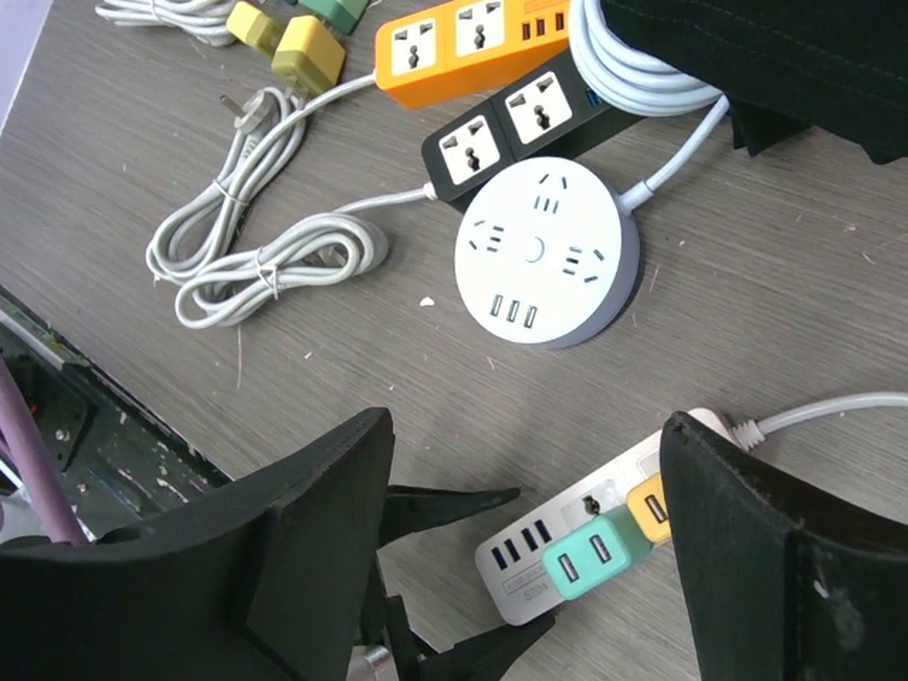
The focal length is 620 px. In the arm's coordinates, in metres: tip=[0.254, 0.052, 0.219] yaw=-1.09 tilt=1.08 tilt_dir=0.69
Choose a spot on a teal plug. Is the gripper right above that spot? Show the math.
Teal plug: pixel (593, 554)
Spot straight below the gripper: (666, 438)
Offset right in the image ≈ -0.031 m
Offset up in the image ≈ -0.058 m
Image right, in the arm's axes = (cos(yaw), sin(yaw)) = (cos(-1.09), sin(-1.09)) = (0.462, -0.887)
Image up, in the arm's axes = (-sin(yaw), cos(yaw)) = (0.887, 0.462)
Move = offset right * image right + offset up * image up = -0.031 * (0.462, -0.887) + (-0.058) * (0.887, 0.462) = (-0.066, 0.001) m
New position = tip + move = (0.254, 0.052) + (-0.066, 0.001) = (0.188, 0.053) m
Distance to move = sqrt((-0.066)^2 + 0.001^2) = 0.066 m
Lined up (within 0.02 m)? 0.066 >= 0.02, so no
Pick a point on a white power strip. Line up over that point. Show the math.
White power strip: pixel (514, 575)
Spot straight below the gripper: (666, 438)
Offset right in the image ≈ -0.082 m
Offset up in the image ≈ -0.075 m
Image right, in the arm's axes = (cos(yaw), sin(yaw)) = (cos(-1.09), sin(-1.09)) = (0.462, -0.887)
Image up, in the arm's axes = (-sin(yaw), cos(yaw)) = (0.887, 0.462)
Move = offset right * image right + offset up * image up = -0.082 * (0.462, -0.887) + (-0.075) * (0.887, 0.462) = (-0.104, 0.038) m
New position = tip + move = (0.254, 0.052) + (-0.104, 0.038) = (0.150, 0.090) m
Distance to move = sqrt((-0.104)^2 + 0.038^2) = 0.111 m
Lined up already (within 0.02 m)? 0.111 >= 0.02, so no
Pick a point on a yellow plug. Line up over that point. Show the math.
Yellow plug: pixel (309, 53)
Spot straight below the gripper: (666, 438)
Offset right in the image ≈ -0.232 m
Offset up in the image ≈ 0.270 m
Image right, in the arm's axes = (cos(yaw), sin(yaw)) = (cos(-1.09), sin(-1.09)) = (0.462, -0.887)
Image up, in the arm's axes = (-sin(yaw), cos(yaw)) = (0.887, 0.462)
Move = offset right * image right + offset up * image up = -0.232 * (0.462, -0.887) + 0.270 * (0.887, 0.462) = (0.132, 0.331) m
New position = tip + move = (0.254, 0.052) + (0.132, 0.331) = (0.386, 0.383) m
Distance to move = sqrt(0.132^2 + 0.331^2) = 0.356 m
Lined up already (within 0.02 m)? 0.356 >= 0.02, so no
